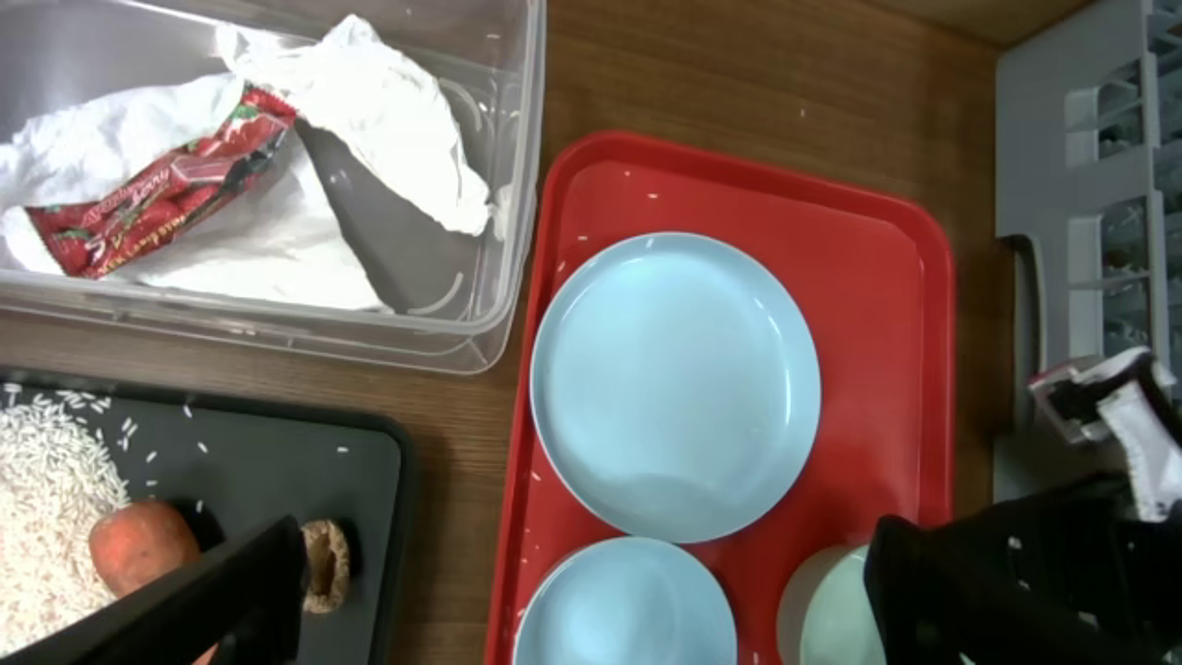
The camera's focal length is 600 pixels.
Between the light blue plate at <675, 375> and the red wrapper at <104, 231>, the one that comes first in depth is the red wrapper.
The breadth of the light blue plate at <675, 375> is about 183mm.
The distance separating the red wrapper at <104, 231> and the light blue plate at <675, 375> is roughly 306mm.
